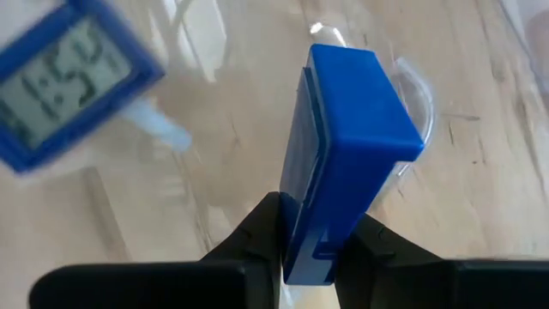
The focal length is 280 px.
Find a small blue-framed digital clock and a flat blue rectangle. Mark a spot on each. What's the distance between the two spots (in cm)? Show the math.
Small blue-framed digital clock: at (59, 81), depth: about 12.7 cm
Flat blue rectangle: at (344, 154), depth: about 4.7 cm
Offset across the image: about 11.8 cm
Depth offset = 12.7 - 4.7 = 8.0 cm
Total distance = sqrt(offset across the image^2 + depth offset^2) = sqrt(11.8^2 + 8.0^2) = 14.3 cm
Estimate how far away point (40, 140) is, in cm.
13.0
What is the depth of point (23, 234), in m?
0.135
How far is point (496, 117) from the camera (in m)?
0.122
